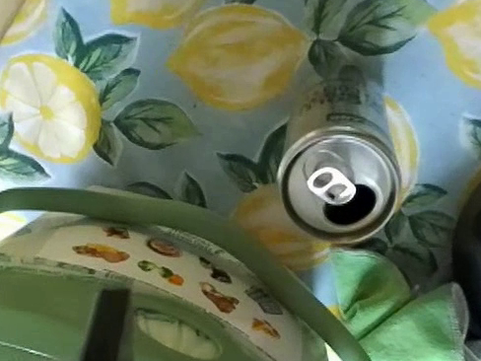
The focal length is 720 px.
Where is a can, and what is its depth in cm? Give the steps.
Location: (340, 167)
Edge pixels: (278, 172), (392, 145)
Apparent size = sqrt((392 - 278)^2 + (172 - 145)^2) = 117 px
Physical size ≈ 5.1 cm
Depth = focal length * physical size / apparent size = 720 * 5.1 / 117 = 31.4 cm
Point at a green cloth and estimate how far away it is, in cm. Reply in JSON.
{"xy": [410, 329], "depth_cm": 46.4}
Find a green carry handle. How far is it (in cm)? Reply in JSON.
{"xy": [125, 208], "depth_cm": 42.7}
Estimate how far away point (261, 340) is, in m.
0.39
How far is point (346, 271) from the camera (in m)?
0.49
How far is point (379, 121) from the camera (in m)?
0.34
